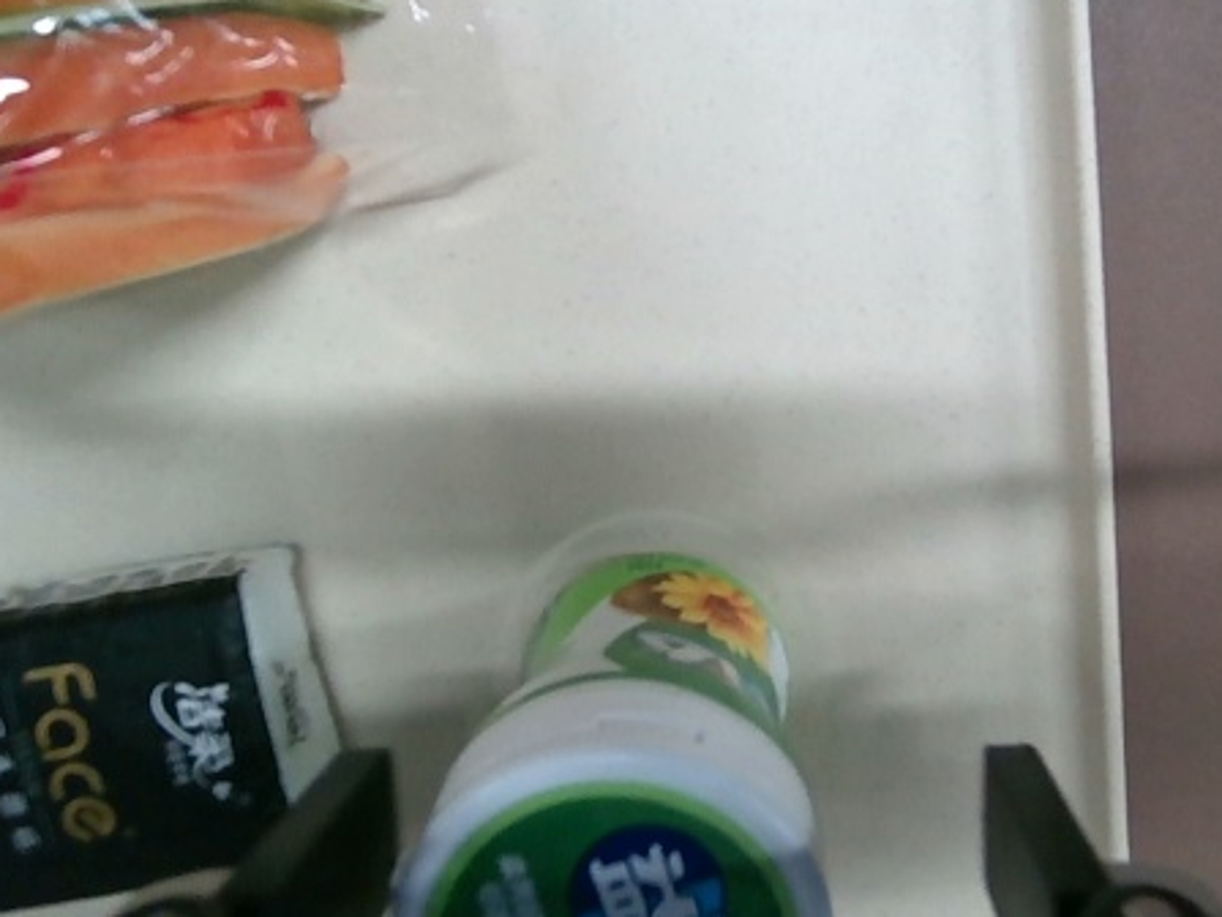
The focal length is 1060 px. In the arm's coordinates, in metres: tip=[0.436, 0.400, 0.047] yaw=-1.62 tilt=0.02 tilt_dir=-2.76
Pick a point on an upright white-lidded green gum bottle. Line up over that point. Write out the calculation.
Upright white-lidded green gum bottle: at (623, 863)
Where the gripper would land: (699, 761)
Error right in the picture ≈ -0.006 m
Error up in the picture ≈ 0.005 m, ignoring height (the point only appears below the landing spot because of the viewpoint)
Picture right, in the arm's axes = (cos(yaw), sin(yaw)) = (cos(-1.62), sin(-1.62)) = (-0.049, -0.999)
Picture up, in the arm's axes = (-sin(yaw), cos(yaw)) = (0.999, -0.049)
Move = error right × picture right + error up × picture up = -0.006 × (-0.049, -0.999) + 0.005 × (0.999, -0.049) = (0.005, 0.006) m
Target = tip + move = (0.436, 0.400) + (0.005, 0.006) = (0.441, 0.406) m
Length of the move = √(0.005² + 0.006²) = 0.008 m
Lined up before moving (within 0.02 m)? 0.008 < 0.02, so yes
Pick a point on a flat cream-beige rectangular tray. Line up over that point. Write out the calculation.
Flat cream-beige rectangular tray: at (972, 72)
Where the gripper would land: (699, 761)
Error right in the picture ≈ 0.050 m
Error up in the picture ≈ 0.106 m
Picture right, in the arm's axes = (cos(yaw), sin(yaw)) = (cos(-1.62), sin(-1.62)) = (-0.049, -0.999)
Picture up, in the arm's axes = (-sin(yaw), cos(yaw)) = (0.999, -0.049)
Move = error right × picture right + error up × picture up = 0.050 × (-0.049, -0.999) + 0.106 × (0.999, -0.049) = (0.103, -0.055) m
Target = tip + move = (0.436, 0.400) + (0.103, -0.055) = (0.539, 0.345) m
Length of the move = √(0.103² + (-0.055)²) = 0.117 m
Lined up before moving (within 0.02 m)? 0.117 ≥ 0.02, so no
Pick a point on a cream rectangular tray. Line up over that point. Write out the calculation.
Cream rectangular tray: at (781, 236)
Where the gripper would land: (699, 761)
Error right in the picture ≈ 0.014 m
Error up in the picture ≈ 0.077 m
Picture right, in the arm's axes = (cos(yaw), sin(yaw)) = (cos(-1.62), sin(-1.62)) = (-0.049, -0.999)
Picture up, in the arm's axes = (-sin(yaw), cos(yaw)) = (0.999, -0.049)
Move = error right × picture right + error up × picture up = 0.014 × (-0.049, -0.999) + 0.077 × (0.999, -0.049) = (0.076, -0.018) m
Target = tip + move = (0.436, 0.400) + (0.076, -0.018) = (0.512, 0.382) m
Length of the move = √(0.076² + (-0.018)²) = 0.078 m
Lined up before moving (within 0.02 m)? 0.078 ≥ 0.02, so no
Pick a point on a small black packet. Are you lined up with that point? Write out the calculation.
Small black packet: at (85, 727)
Where the gripper would land: (699, 761)
Error right in the picture ≈ -0.103 m
Error up in the picture ≈ -0.002 m
Picture right, in the arm's axes = (cos(yaw), sin(yaw)) = (cos(-1.62), sin(-1.62)) = (-0.049, -0.999)
Picture up, in the arm's axes = (-sin(yaw), cos(yaw)) = (0.999, -0.049)
Move = error right × picture right + error up × picture up = -0.103 × (-0.049, -0.999) + (-0.002) × (0.999, -0.049) = (0.003, 0.103) m
Target = tip + move = (0.436, 0.400) + (0.003, 0.103) = (0.439, 0.503) m
Length of the move = √(0.003² + 0.103²) = 0.103 m
Lined up (within 0.02 m)? 0.103 ≥ 0.02, so no
